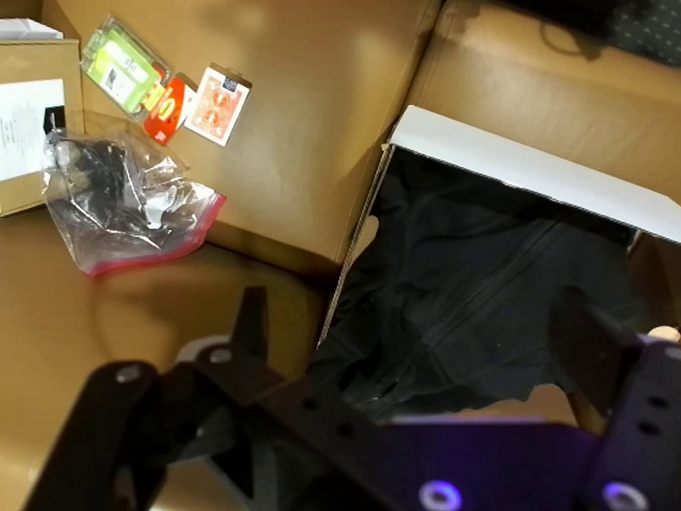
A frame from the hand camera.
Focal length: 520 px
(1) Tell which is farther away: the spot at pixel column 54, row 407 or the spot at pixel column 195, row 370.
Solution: the spot at pixel column 54, row 407
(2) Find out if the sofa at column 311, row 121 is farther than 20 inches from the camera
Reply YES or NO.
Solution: YES
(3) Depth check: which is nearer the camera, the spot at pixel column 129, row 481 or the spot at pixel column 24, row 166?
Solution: the spot at pixel column 129, row 481
